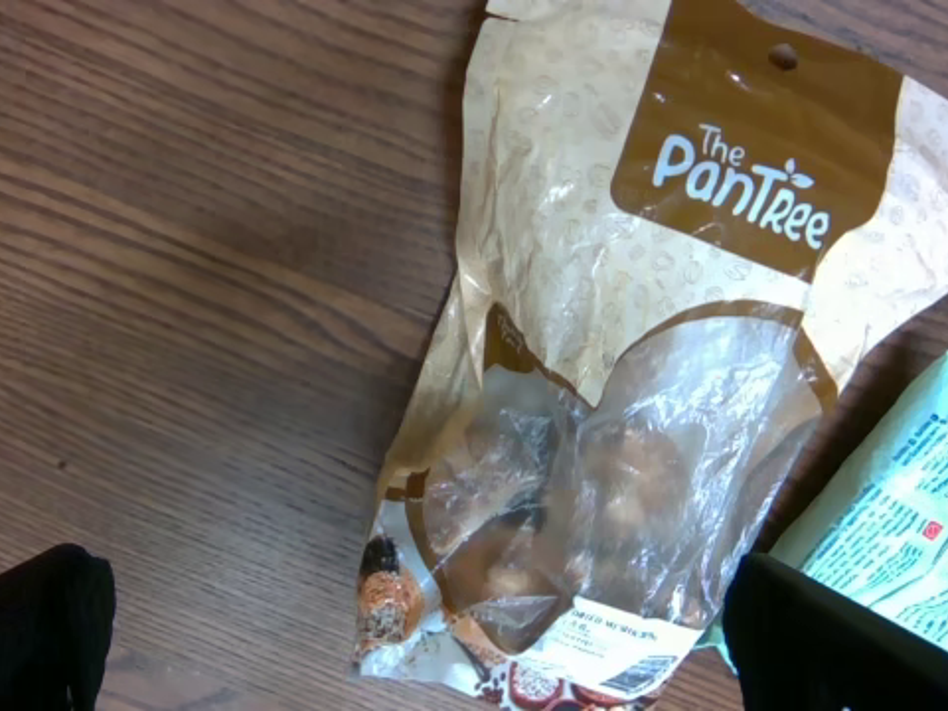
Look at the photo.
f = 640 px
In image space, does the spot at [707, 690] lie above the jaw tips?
No.
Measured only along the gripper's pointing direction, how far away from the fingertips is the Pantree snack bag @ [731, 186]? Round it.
9 cm.
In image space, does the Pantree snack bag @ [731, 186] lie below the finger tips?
No.
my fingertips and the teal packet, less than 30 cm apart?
Yes.
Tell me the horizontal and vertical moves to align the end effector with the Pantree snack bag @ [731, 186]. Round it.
Right 8 cm / up 4 cm.
